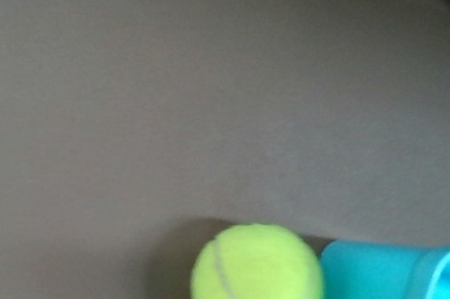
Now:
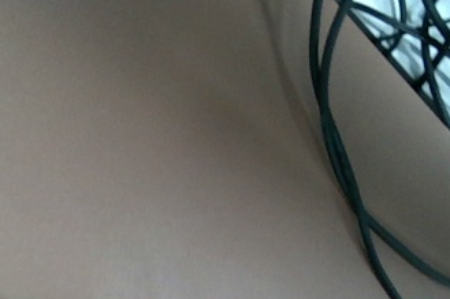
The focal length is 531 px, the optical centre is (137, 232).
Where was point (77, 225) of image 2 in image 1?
[240, 106]
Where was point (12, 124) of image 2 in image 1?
[176, 47]
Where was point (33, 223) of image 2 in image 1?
[210, 113]
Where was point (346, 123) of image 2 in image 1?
out of view
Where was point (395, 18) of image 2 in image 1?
out of view
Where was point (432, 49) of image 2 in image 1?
out of view
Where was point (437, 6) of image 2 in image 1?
out of view
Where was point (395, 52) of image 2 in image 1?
out of view
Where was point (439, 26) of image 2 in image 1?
out of view
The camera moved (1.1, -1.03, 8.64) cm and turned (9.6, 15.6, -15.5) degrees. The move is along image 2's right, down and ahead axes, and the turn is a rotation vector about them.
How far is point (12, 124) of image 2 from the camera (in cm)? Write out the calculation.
In image 1: (176, 47)
Lens distortion: small
Without the rotation = (176, 47) rotated by (-9.6, -15.6, 15.5) degrees = (68, 138)
Disparity in x = 68 − 12 = 56 px
Pixels from centre = 68 − 137 = -69 px
Depth = (focal length × move right − pixels from centre × move ahead) ÷ disparity = (531 × 1.1 − (-69) × 8.64) ÷ 56 = (584.1 − (-596.16)) ÷ 56 = 1180.26 ÷ 56 = 21.1 cm
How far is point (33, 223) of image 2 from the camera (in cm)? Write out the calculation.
In image 1: (210, 113)
Lens distortion: small
Without the rotation = (210, 113) rotated by (-9.6, -15.6, 15.5) degrees = (83, 208)
Disparity in x = 83 − 33 = 50 px
Pixels from centre = 83 − 137 = -54 px
Depth = (focal length × move right − pixels from centre × move ahead) ÷ disparity = (531 × 1.1 − (-54) × 8.64) ÷ 50 = (584.1 − (-466.56)) ÷ 50 = 1050.66 ÷ 50 = 21.0 cm
